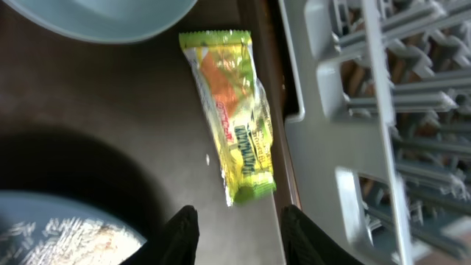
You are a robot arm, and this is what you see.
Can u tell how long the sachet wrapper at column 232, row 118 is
136 millimeters
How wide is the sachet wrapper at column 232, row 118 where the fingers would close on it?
50 millimeters
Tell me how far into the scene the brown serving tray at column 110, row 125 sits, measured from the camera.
175 millimeters
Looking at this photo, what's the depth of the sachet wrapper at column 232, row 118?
186 millimeters
